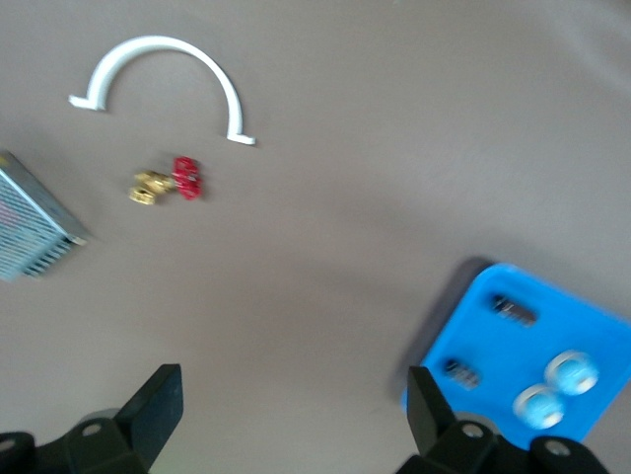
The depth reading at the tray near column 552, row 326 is twenty-three inches.
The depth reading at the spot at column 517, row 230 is twenty-one inches.
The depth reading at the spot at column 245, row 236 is twenty inches.
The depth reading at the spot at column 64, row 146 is eighteen inches.
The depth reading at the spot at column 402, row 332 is twenty-two inches.
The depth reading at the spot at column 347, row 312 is twenty-two inches.
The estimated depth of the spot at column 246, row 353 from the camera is twenty-two inches.
